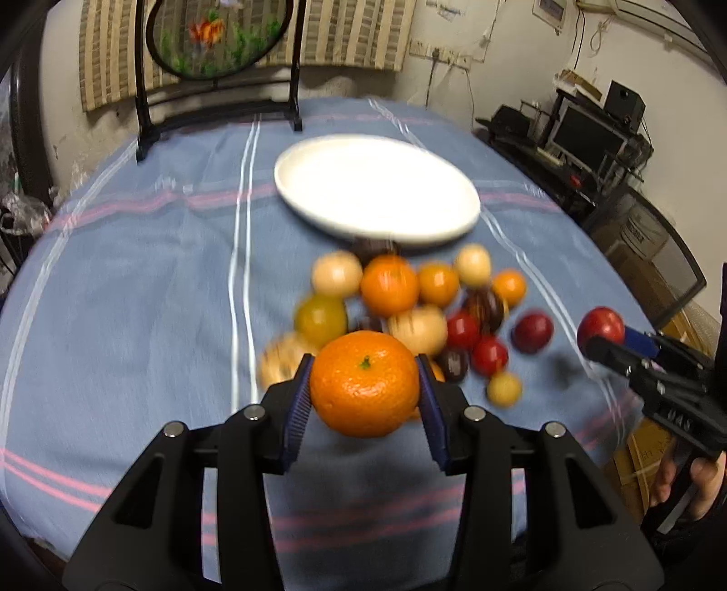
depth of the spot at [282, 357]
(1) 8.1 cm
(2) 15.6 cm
(2) 15.6 cm
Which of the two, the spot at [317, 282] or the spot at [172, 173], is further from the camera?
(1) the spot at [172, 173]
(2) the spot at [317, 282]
(1) the spot at [172, 173]
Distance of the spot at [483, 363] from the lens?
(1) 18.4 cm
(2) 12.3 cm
(1) 18.4 cm
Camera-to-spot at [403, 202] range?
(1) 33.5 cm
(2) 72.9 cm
(1) 33.5 cm
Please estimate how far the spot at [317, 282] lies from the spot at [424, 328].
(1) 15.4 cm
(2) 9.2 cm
(2) 9.2 cm
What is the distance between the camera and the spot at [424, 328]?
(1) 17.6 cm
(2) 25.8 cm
(1) 17.6 cm
